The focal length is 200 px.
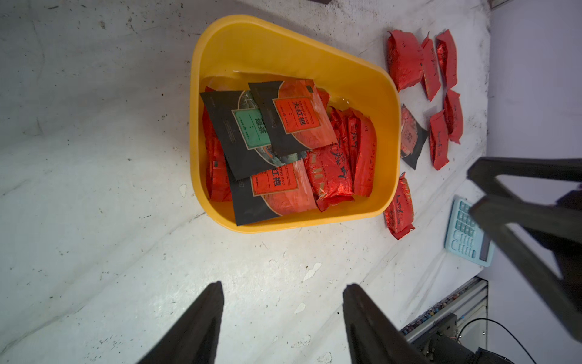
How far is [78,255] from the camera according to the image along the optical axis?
0.548 ft

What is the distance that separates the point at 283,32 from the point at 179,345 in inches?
7.92

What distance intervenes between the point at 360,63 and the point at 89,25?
247 millimetres

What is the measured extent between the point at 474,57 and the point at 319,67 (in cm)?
54.4

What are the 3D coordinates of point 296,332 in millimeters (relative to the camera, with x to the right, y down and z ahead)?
(14, 193, 276)

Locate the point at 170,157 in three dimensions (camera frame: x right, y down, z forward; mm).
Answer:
(-110, -19, 196)

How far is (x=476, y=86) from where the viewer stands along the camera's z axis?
52.0 cm

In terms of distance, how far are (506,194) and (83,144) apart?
0.320 meters

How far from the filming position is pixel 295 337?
0.901ft

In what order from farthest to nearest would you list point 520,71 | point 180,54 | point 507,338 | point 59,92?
point 507,338
point 520,71
point 180,54
point 59,92

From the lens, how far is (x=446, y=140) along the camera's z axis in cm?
42.8

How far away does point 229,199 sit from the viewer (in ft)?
0.595

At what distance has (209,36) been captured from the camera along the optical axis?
14.7 centimetres

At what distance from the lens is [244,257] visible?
23.7 centimetres

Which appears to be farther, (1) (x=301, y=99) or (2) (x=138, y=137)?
(1) (x=301, y=99)

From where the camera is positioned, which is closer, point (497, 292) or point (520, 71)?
point (520, 71)

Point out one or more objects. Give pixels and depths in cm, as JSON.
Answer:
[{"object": "pale blue calculator", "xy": [466, 233], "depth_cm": 47.9}, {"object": "yellow storage box", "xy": [283, 41], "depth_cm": 18.2}]

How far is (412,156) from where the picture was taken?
38.8cm
